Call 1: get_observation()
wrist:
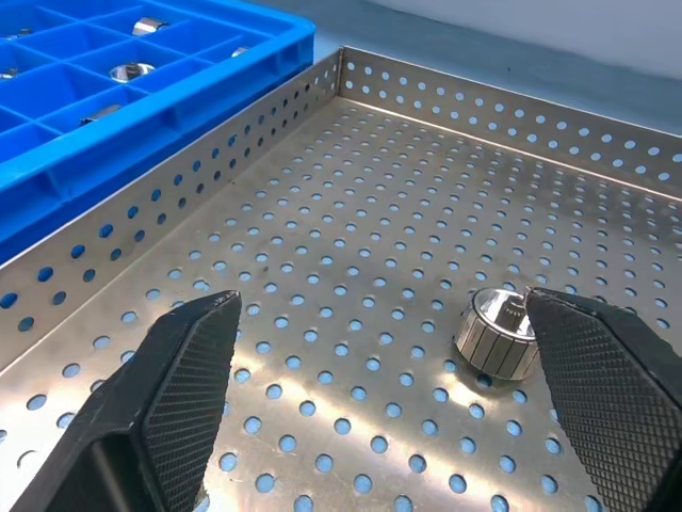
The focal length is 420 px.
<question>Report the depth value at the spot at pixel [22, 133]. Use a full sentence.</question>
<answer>The spot at pixel [22, 133] sits 23.3 cm from the camera.</answer>
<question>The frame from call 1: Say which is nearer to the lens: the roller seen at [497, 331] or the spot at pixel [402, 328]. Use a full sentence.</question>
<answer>From the camera's viewpoint, the closer of the roller seen at [497, 331] and the spot at pixel [402, 328] is the roller seen at [497, 331].</answer>
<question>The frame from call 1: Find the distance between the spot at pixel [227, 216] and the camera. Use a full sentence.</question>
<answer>The spot at pixel [227, 216] has a depth from the camera of 25.1 cm.</answer>
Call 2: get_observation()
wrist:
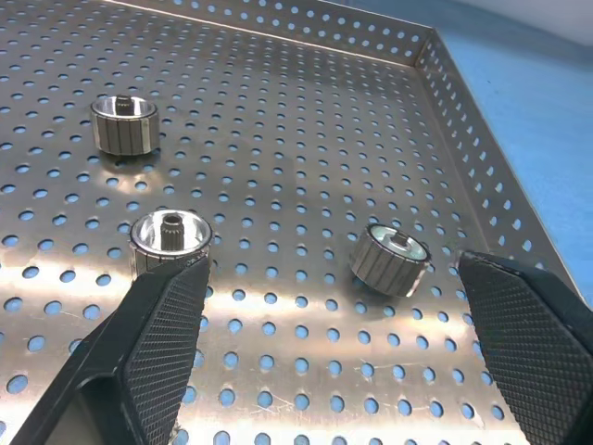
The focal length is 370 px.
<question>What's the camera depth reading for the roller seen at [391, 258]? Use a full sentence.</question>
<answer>Along the camera's viewing axis, the roller seen at [391, 258] is 16.9 cm out.</answer>
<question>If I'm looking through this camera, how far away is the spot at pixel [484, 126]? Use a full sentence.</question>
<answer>The spot at pixel [484, 126] appears at a camera distance of 26.0 cm.</answer>
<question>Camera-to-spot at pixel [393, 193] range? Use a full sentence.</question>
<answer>The estimated depth of the spot at pixel [393, 193] from the camera is 24.9 cm.</answer>
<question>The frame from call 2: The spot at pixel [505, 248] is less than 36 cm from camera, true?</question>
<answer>yes</answer>
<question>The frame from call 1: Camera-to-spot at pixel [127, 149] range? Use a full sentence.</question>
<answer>The spot at pixel [127, 149] sits 21.4 cm from the camera.</answer>
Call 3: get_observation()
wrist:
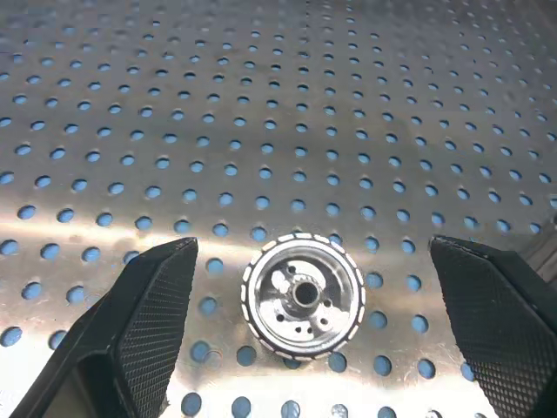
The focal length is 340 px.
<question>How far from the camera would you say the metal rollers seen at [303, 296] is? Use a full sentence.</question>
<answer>Relative to the camera, the metal rollers seen at [303, 296] sit at a depth of 11.0 cm.</answer>
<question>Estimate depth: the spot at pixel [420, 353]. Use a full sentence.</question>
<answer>From where the picture was taken, the spot at pixel [420, 353] is about 12.8 cm away.</answer>
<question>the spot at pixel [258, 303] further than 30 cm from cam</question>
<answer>no</answer>
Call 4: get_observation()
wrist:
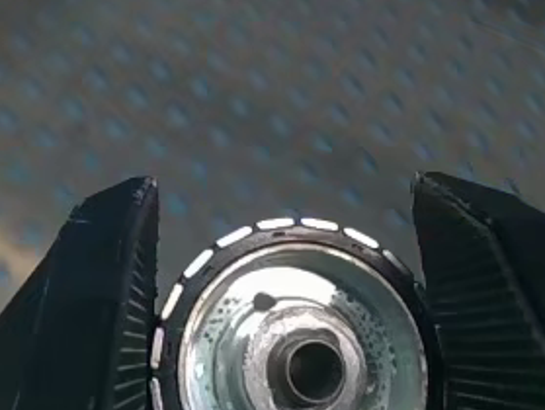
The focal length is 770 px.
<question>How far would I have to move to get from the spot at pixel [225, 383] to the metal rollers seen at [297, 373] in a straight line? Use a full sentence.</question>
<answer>The estimated distance from the metal rollers seen at [297, 373] to the spot at pixel [225, 383] is 0.8 cm.</answer>
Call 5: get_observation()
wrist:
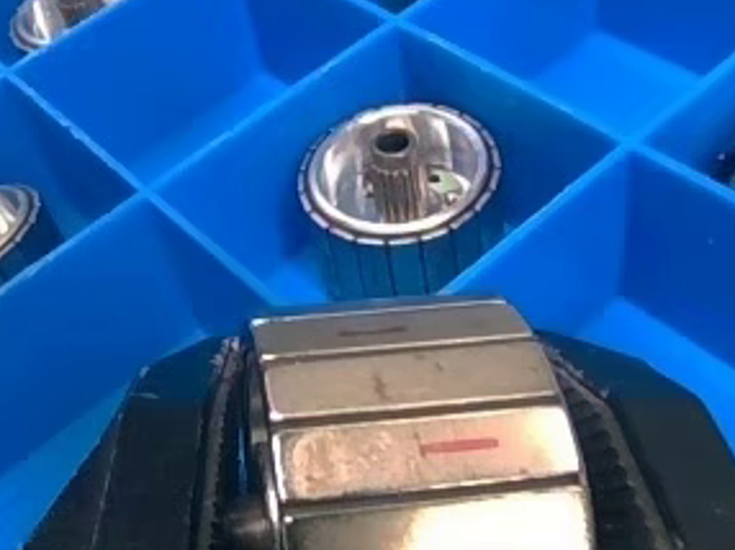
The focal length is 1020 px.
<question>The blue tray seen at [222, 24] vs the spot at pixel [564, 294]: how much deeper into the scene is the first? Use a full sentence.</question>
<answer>The depth of the blue tray seen at [222, 24] exceeds that of the spot at pixel [564, 294] by 4.6 cm.</answer>
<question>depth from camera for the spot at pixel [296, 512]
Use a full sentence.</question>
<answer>From where the picture was taken, the spot at pixel [296, 512] is about 7.2 cm away.</answer>
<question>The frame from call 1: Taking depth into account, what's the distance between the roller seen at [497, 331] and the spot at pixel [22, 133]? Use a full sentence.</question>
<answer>Measured point to point, the roller seen at [497, 331] and the spot at pixel [22, 133] are 26.6 cm apart.</answer>
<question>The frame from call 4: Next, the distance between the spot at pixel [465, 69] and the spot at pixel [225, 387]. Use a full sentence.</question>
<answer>The spot at pixel [465, 69] and the spot at pixel [225, 387] are 23.5 cm apart.</answer>
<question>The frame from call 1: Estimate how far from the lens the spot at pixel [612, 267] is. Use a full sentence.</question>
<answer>From where the picture was taken, the spot at pixel [612, 267] is about 24.7 cm away.</answer>
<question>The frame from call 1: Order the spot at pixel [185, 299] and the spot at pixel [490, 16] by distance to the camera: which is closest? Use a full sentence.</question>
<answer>When the spot at pixel [185, 299] and the spot at pixel [490, 16] are compared by distance to the camera, the closer is the spot at pixel [185, 299].</answer>
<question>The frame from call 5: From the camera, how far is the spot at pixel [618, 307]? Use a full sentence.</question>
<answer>Looking through the camera, the spot at pixel [618, 307] is about 17.7 cm away.</answer>
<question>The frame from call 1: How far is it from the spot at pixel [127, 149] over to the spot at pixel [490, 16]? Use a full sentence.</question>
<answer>The distance of the spot at pixel [127, 149] from the spot at pixel [490, 16] is about 45.0 cm.</answer>
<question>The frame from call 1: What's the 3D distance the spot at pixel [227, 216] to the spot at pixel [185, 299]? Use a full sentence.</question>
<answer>The vector from the spot at pixel [227, 216] to the spot at pixel [185, 299] has a length of 6.3 cm.</answer>
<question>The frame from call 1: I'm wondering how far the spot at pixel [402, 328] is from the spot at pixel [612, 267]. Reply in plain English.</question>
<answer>Straight-line distance, the spot at pixel [612, 267] to the spot at pixel [402, 328]: 13.9 cm.</answer>
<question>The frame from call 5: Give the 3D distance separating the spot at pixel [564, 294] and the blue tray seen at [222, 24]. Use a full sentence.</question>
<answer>The distance separating the spot at pixel [564, 294] and the blue tray seen at [222, 24] is roughly 9.5 cm.</answer>
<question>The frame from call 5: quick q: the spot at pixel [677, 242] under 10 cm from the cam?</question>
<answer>no</answer>
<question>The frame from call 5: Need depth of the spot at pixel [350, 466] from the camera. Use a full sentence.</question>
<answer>The spot at pixel [350, 466] is at a depth of 7.4 cm.</answer>
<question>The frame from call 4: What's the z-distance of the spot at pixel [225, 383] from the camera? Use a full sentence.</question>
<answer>The spot at pixel [225, 383] lies at roughly 9.2 cm from the camera.</answer>
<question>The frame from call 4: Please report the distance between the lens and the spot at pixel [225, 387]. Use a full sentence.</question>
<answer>The depth at the spot at pixel [225, 387] is 9.2 cm.</answer>
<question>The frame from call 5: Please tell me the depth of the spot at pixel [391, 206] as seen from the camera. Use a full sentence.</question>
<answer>The camera is separated from the spot at pixel [391, 206] by 17.2 cm.</answer>
